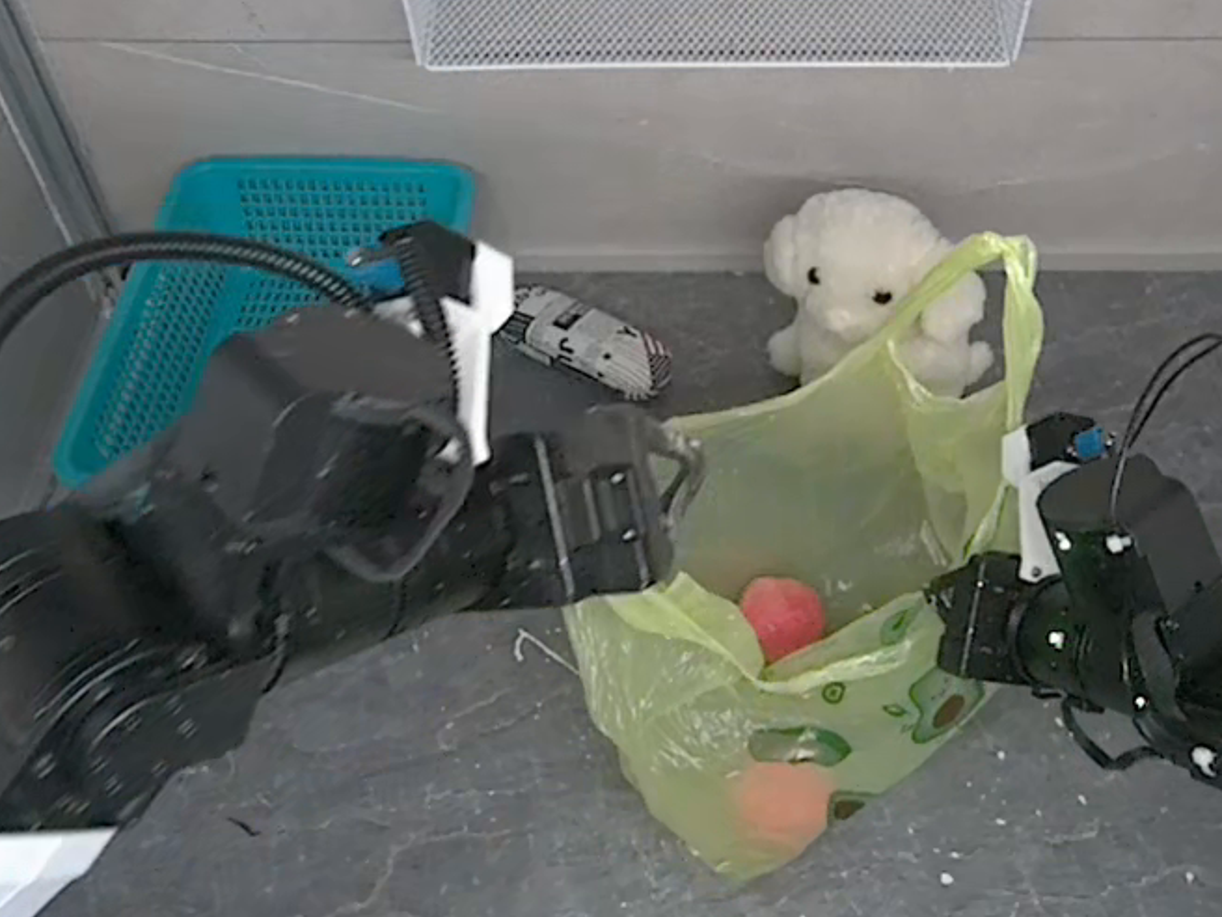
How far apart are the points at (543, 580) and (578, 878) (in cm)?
47.2
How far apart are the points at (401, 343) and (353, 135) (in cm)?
80.6
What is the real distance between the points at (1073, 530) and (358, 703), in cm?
56.3
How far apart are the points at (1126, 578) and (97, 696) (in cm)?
43.7
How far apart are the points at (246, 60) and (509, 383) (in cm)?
33.6
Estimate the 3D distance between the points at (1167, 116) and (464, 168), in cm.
60.4
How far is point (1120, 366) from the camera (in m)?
1.167
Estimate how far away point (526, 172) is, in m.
1.202
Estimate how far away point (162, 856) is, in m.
0.898
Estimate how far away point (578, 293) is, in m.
1.195
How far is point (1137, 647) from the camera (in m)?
0.606
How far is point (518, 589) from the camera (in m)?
0.498
